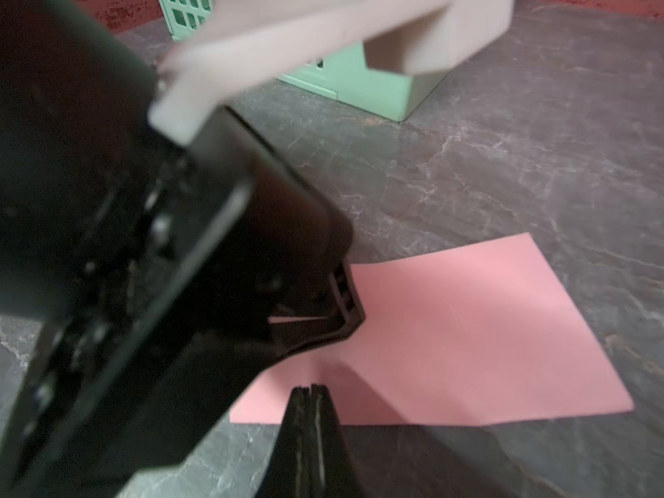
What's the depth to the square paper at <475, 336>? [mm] 136 mm, roughly.
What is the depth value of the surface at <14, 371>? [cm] The surface at <14, 371> sits about 12 cm away.
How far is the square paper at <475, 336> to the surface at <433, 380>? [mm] I'd say 29 mm.
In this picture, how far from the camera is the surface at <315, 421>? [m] It's about 0.08 m away.
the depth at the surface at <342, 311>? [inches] It's 4 in away.
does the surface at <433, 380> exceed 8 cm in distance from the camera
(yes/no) yes
